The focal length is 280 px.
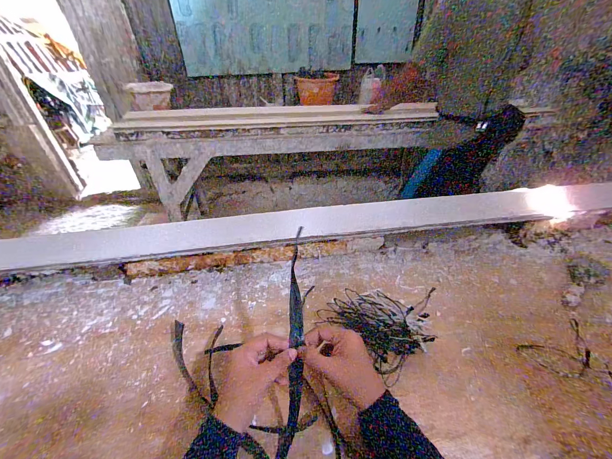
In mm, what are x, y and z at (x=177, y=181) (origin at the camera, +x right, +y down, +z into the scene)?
(-695, -262, 1491)

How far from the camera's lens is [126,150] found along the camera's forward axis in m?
1.361

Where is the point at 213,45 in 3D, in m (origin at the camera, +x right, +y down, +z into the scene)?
(-0.725, -1.435, 2.152)

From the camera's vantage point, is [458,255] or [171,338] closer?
[171,338]

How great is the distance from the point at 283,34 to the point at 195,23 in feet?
2.129

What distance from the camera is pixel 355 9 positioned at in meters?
2.007

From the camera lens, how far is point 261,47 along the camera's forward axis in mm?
2196

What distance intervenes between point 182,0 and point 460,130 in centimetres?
212.0

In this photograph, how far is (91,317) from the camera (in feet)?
1.671

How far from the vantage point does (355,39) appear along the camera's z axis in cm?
210.4

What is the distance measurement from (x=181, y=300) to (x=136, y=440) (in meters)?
0.230

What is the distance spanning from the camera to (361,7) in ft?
6.541

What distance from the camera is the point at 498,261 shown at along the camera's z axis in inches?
24.45

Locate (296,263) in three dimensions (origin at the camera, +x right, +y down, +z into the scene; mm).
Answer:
(-20, 75, 614)

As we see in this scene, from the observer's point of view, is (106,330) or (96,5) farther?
(96,5)

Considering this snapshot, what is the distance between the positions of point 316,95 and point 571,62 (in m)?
1.450

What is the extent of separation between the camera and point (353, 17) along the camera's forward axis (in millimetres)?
2038

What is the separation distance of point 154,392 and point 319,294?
306 mm

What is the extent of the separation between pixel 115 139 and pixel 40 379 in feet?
4.019

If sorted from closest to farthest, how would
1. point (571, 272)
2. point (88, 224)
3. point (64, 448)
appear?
point (64, 448), point (571, 272), point (88, 224)

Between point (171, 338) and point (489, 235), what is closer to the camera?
point (171, 338)

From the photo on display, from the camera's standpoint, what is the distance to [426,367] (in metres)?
0.430

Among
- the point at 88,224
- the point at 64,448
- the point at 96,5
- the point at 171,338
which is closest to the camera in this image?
the point at 64,448
